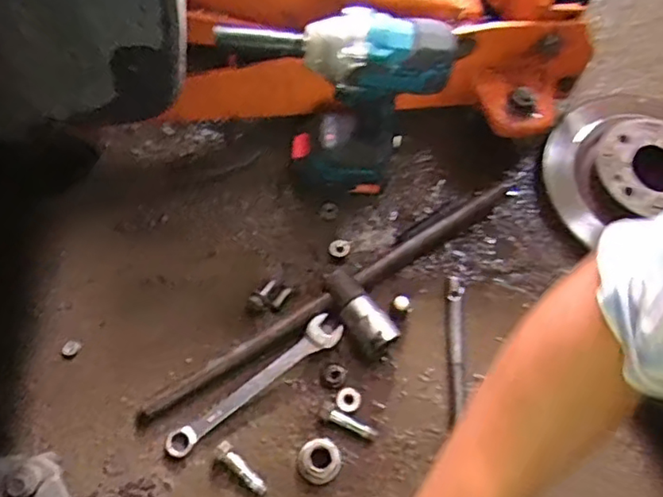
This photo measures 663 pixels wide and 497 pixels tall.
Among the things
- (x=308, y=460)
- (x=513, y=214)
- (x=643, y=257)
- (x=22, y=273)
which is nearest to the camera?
(x=643, y=257)

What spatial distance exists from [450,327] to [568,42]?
33.5 centimetres

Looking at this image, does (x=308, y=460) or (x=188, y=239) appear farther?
(x=188, y=239)

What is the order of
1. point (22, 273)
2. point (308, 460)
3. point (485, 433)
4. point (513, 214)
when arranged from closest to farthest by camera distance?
point (485, 433) → point (308, 460) → point (22, 273) → point (513, 214)

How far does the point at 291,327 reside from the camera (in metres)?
0.626

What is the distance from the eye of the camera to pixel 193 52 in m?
0.631

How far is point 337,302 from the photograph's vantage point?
0.640 m

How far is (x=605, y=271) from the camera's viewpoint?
341 mm

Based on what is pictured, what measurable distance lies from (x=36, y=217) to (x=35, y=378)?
17.2cm

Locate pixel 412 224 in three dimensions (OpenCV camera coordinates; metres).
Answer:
(0.095, -0.028, 0.702)

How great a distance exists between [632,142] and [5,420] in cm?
74.3

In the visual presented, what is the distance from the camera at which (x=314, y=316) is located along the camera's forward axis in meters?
0.633

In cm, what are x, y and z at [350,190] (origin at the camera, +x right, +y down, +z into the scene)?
(2.2, -6.7, 69.5)

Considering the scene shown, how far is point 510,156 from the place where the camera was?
80.3cm

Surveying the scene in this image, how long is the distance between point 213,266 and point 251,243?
0.049 m

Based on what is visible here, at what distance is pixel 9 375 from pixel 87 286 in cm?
11.5

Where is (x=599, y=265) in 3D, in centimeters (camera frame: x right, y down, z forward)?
(15.6, 1.0, 34.7)

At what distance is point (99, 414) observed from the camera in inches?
24.02

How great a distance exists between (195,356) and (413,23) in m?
0.393

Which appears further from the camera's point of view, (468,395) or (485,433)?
(468,395)

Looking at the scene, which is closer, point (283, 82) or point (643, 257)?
point (643, 257)

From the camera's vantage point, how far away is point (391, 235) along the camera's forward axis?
69.6 cm

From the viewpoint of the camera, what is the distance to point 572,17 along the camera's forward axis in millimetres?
629
